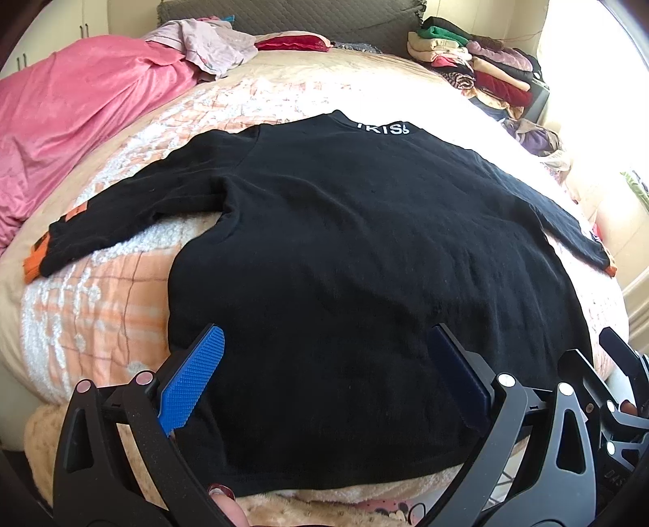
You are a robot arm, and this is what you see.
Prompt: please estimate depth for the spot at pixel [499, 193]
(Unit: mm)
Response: 286 millimetres

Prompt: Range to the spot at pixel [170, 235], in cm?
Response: 20.4 centimetres

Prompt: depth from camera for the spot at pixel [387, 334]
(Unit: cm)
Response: 16.1 centimetres

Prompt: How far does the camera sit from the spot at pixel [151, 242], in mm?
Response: 196 millimetres

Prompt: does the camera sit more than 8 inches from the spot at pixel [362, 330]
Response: no

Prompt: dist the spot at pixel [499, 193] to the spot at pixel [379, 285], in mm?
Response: 267 millimetres

